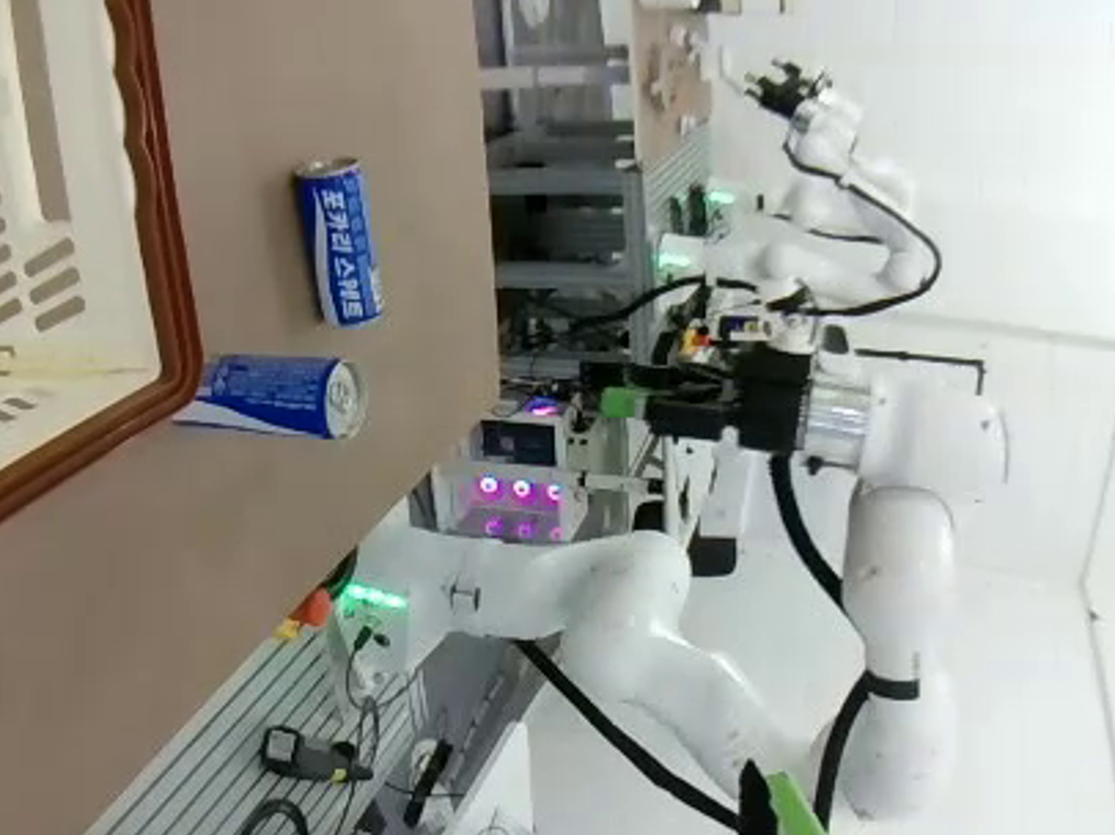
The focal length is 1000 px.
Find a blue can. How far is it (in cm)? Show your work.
Pixel: (270, 396)
Edges: (268, 433), (274, 359)
Apparent span = sqrt((274 - 268)^2 + (433 - 359)^2) = 74 px
True span ≈ 4.8 cm
Distance from the camera = focal length * true span / apparent span = 1000 * 4.8 / 74 = 64.9 cm
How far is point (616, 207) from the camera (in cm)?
287.5
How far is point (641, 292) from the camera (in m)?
2.589
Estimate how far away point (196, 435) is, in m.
0.695
